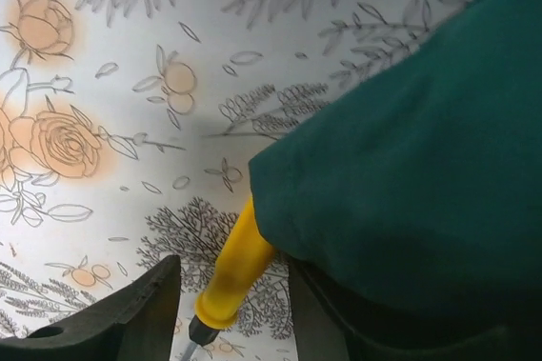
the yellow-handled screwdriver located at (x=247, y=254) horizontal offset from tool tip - 0.5 centimetres to the right
